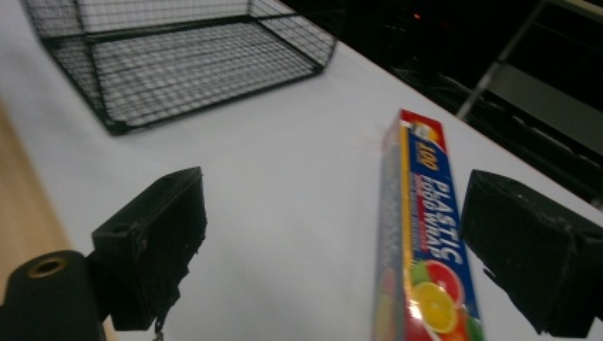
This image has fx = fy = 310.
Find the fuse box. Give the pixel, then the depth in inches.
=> can't see any fuse box
